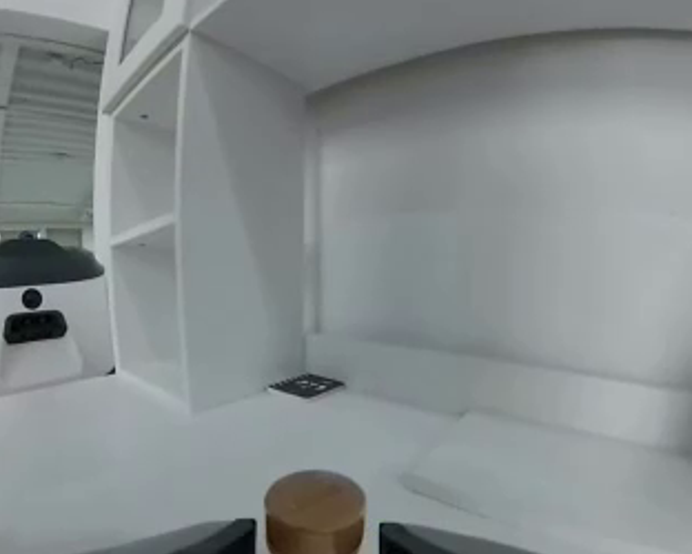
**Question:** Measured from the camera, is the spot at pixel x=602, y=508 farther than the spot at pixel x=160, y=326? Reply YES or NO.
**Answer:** NO

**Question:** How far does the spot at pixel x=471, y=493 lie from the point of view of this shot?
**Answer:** 8.8 inches

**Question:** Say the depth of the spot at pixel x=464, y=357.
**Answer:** 16.3 inches

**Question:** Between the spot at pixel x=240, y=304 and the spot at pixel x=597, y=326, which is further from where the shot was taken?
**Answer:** the spot at pixel x=240, y=304

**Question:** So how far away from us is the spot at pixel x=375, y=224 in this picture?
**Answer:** 20.8 inches

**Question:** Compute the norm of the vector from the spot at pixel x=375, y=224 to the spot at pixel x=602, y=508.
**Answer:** 17.8 inches

